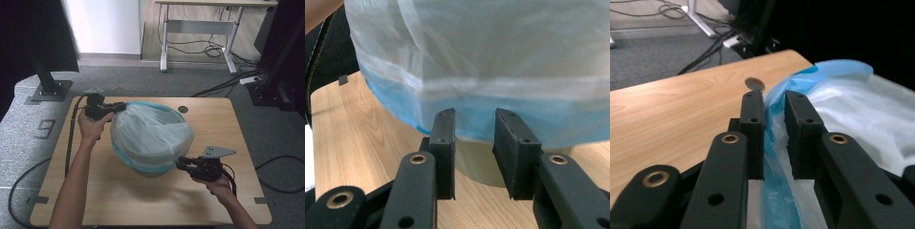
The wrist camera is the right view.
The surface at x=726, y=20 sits 6.6 ft from the camera.
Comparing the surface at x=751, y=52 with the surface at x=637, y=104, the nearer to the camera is the surface at x=637, y=104.
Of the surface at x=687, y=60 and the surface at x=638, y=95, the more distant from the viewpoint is the surface at x=687, y=60.
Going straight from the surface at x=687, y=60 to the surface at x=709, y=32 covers 1.4 ft.
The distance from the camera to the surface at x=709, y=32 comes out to 5.7 ft.
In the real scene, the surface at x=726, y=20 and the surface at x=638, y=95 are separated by 6.2 ft, point to point.
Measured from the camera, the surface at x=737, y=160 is 0.2 ft away.
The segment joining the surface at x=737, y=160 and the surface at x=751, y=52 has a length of 5.7 ft.
